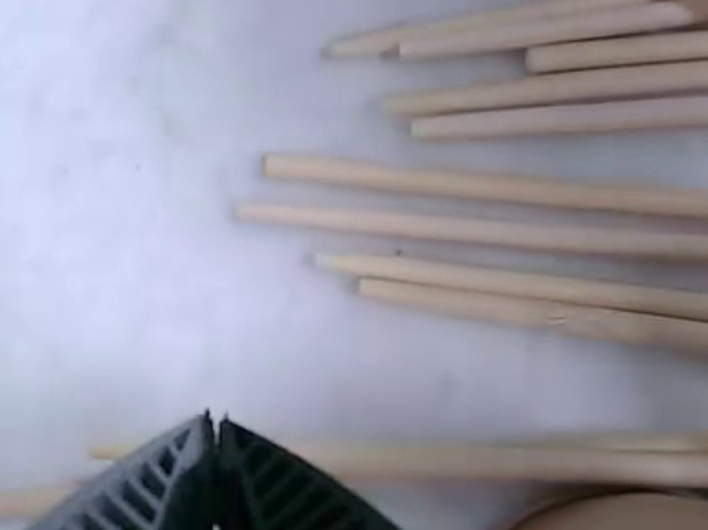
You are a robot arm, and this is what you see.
What depth does the camera see the spot at (215, 120) at?
Approx. 16.7 cm.
what is distance between the spot at (479, 96) and the spot at (554, 224)
Approx. 2.8 cm.
Guess how far the spot at (554, 224) is from the lens.
Approx. 16.3 cm.
Distance from the spot at (452, 0) to the spot at (54, 265)?
Approx. 9.5 cm.
